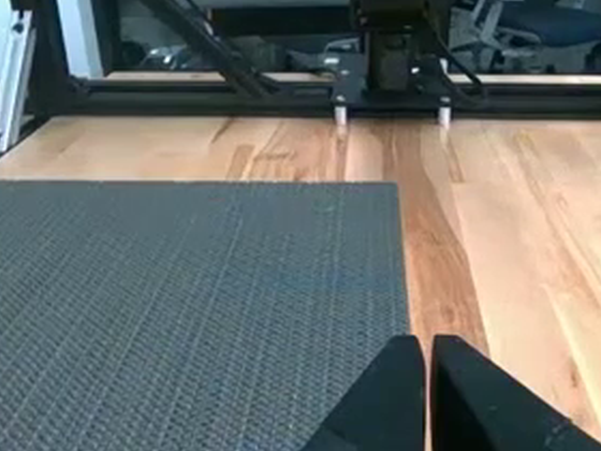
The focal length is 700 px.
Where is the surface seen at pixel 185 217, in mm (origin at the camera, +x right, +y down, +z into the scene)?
(-83, -5, 522)

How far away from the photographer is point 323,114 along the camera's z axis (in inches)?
29.22

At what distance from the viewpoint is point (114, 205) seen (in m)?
0.547

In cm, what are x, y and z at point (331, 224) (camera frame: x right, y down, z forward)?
(2.3, -0.1, 50.3)

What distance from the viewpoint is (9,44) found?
2.256 feet

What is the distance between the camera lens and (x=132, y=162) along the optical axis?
62.9 cm

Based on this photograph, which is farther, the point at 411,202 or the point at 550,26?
the point at 550,26

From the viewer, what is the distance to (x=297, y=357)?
363mm

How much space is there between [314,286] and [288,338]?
0.056 metres

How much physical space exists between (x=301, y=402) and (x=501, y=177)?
0.320 m

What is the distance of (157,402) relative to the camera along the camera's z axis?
0.335m

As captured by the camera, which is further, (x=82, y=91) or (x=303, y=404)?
(x=82, y=91)

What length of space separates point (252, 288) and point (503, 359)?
155mm

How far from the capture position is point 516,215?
0.509 metres

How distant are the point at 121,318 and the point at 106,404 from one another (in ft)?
0.245

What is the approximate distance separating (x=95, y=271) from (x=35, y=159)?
23.4 cm

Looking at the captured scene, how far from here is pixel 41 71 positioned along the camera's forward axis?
732 mm

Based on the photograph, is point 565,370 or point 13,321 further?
point 13,321

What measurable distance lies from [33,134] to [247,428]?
0.490 meters

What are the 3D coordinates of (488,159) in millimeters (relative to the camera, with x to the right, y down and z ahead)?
(167, -58, 612)

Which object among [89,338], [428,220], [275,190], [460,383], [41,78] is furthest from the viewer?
[41,78]

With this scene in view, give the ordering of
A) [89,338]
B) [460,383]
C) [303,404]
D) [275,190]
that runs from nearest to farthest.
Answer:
[460,383]
[303,404]
[89,338]
[275,190]

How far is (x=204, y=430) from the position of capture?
1.038 ft
